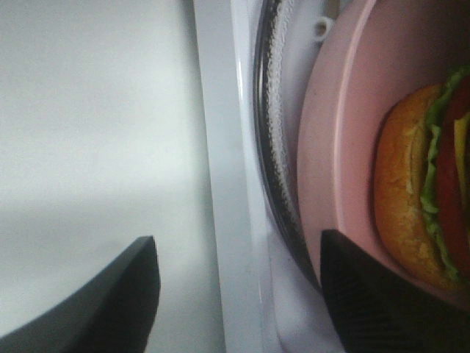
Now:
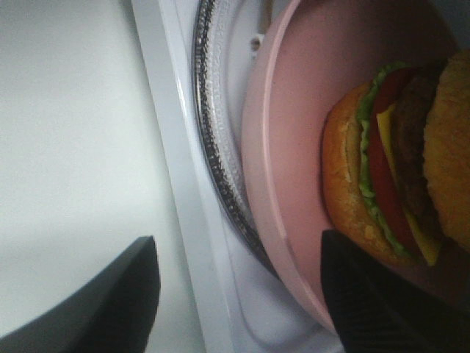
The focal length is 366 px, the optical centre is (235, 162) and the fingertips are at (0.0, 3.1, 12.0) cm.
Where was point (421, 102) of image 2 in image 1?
out of view
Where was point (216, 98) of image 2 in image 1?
[276, 82]
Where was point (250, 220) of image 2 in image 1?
[296, 222]
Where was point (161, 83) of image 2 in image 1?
[214, 63]
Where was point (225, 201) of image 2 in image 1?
[273, 197]
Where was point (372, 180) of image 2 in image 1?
[437, 194]
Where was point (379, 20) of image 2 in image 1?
[448, 18]
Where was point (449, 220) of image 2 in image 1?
out of view
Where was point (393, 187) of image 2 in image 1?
[460, 205]
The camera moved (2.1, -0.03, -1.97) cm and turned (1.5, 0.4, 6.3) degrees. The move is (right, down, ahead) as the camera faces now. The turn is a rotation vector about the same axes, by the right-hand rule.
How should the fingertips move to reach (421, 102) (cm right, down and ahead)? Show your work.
Match in image 1: out of view, so can't triangulate
Depth ≈ 17.3 cm
Right of the camera = (x − centre x) × depth ÷ focal length = (421 − 235) × 17.3 ÷ 366 = 8.8 cm
Down from the camera = (y − centre y) × depth ÷ focal length = (102 − 162) × 17.3 ÷ 366 = -2.8 cm
Offset = (right, down, depth) − fingertips = (8.8, -2.8, 17.3) − (0.0, 3.1, 12.0) = (8.8, -5.9, 5.3) cm
Is that point where the fingertips would close? no
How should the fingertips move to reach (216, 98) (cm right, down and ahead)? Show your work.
Match in image 1: (276, 82)
Lens distortion: small
Without the rotation = (276, 82) rotated by (-1.5, -0.4, -6.3) degrees = (265, 88)
Parallax in x = 265 − 216 = 49 px
Pixels from centre = 265 − 235 = 30 px
Depth = (focal length × move right − pixels from centre × move ahead) ÷ parallax = (366 × 2.1 − 30 × (-1.97)) ÷ 49 = (768.6 − (-59.1)) ÷ 49 = 827.7 ÷ 49 = 16.9 cm
Right of the camera = (x − centre x) × depth ÷ focal length = (216 − 235) × 16.9 ÷ 366 = -0.9 cm
Down from the camera = (y − centre y) × depth ÷ focal length = (98 − 162) × 16.9 ÷ 366 = -3.0 cm
Offset = (right, down, depth) − fingertips = (-0.9, -3.0, 16.9) − (0.0, 3.1, 12.0) = (-0.9, -6.1, 4.9) cm
Is that point where the fingertips would close? no
